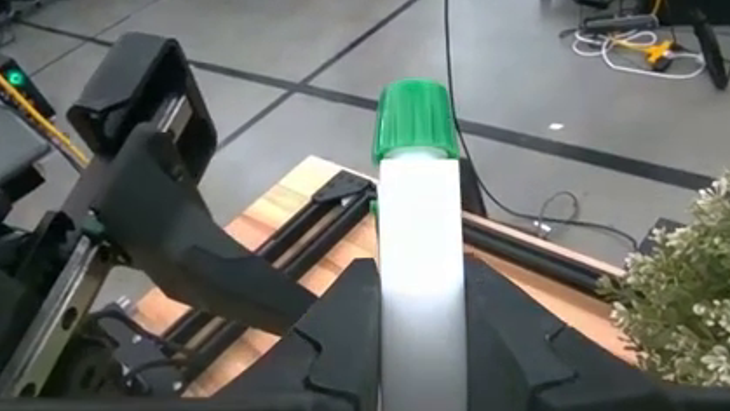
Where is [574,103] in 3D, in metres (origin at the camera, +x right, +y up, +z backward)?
(0.806, 0.395, -2.175)

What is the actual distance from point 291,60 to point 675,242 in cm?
331.7

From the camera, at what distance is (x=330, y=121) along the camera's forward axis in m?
2.741

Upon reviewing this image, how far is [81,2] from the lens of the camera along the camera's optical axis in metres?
6.177

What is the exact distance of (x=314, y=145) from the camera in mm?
2613

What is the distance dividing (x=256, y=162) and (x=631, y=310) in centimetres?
245.0

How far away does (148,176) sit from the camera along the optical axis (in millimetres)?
151

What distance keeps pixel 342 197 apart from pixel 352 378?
66.5cm

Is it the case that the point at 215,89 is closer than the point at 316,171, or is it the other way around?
the point at 316,171

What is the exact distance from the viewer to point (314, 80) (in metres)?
3.107

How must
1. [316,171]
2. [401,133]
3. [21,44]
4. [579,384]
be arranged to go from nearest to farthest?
[579,384], [401,133], [316,171], [21,44]

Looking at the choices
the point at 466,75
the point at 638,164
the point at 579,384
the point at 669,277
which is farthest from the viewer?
the point at 466,75

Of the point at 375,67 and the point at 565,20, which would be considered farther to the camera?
the point at 375,67

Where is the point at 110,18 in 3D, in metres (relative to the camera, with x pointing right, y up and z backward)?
(-2.549, 1.877, -5.538)

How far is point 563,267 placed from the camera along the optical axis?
54.4 cm

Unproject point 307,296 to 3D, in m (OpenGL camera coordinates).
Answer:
(-0.015, -0.024, -0.148)

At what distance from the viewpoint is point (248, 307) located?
14.9cm

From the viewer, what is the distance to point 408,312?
9.3cm

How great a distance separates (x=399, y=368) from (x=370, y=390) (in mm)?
21

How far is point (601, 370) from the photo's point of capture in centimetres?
6.5

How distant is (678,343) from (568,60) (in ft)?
7.645

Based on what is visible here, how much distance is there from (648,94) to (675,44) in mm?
325
